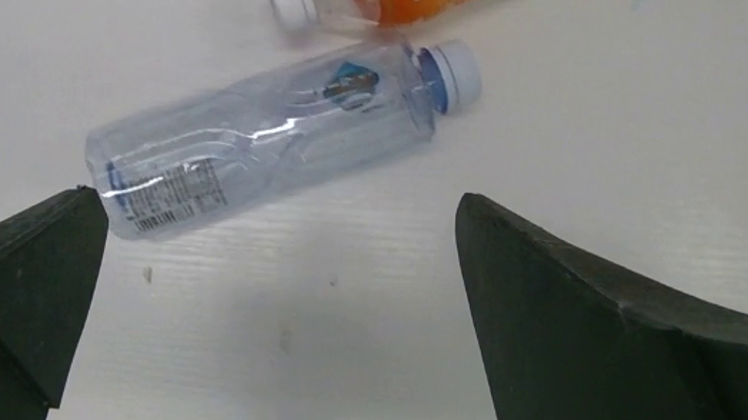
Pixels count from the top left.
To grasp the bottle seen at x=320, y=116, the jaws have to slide right.
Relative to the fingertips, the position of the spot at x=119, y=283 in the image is lower.
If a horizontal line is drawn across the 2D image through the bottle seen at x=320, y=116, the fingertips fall below it.
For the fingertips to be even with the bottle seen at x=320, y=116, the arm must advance 96 millimetres.
